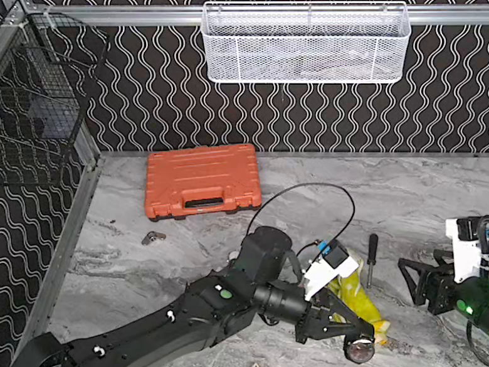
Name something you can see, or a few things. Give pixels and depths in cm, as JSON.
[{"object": "black wire basket", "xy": [19, 118], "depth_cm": 96.0}, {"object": "red plastic tool case", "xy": [224, 179], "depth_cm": 112.7}]
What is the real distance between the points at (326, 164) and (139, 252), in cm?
51.4
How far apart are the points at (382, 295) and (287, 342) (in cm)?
22.3
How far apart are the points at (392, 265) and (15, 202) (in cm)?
79.8
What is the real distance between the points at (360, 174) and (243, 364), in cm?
56.5
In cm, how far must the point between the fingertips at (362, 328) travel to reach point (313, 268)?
12.7
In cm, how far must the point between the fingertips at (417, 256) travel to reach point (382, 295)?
24.1
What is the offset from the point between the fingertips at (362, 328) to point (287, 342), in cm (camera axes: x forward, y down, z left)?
19.8, 8.0, 11.5
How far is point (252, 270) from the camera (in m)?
0.634
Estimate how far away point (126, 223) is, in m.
1.095
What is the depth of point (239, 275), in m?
0.649
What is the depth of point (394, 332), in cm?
93.3
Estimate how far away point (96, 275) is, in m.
1.012
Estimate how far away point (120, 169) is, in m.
1.210
